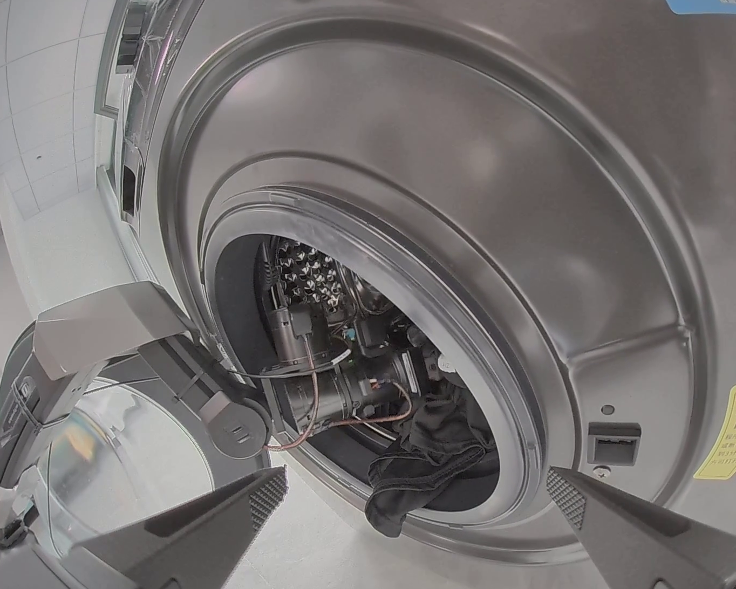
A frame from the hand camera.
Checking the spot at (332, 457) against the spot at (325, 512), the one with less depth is the spot at (332, 457).
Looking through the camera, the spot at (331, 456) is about 12.4 inches away.
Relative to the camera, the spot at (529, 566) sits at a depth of 6.3 inches.
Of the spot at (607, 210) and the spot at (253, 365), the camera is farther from the spot at (253, 365).
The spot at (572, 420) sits 3.4 inches from the camera.
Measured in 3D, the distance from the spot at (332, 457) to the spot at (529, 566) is 9.9 inches.
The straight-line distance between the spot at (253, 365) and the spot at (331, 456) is 5.7 inches.
